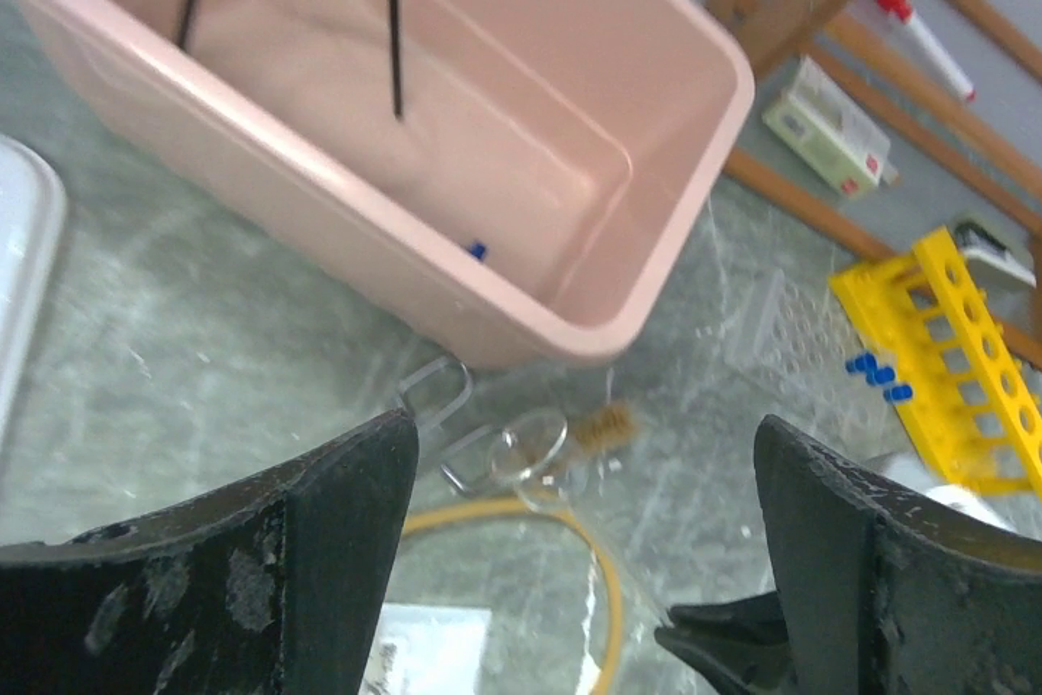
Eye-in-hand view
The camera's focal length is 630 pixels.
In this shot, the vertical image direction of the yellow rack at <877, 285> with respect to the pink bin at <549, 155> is down.
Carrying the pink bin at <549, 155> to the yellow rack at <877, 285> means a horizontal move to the right in the frame.
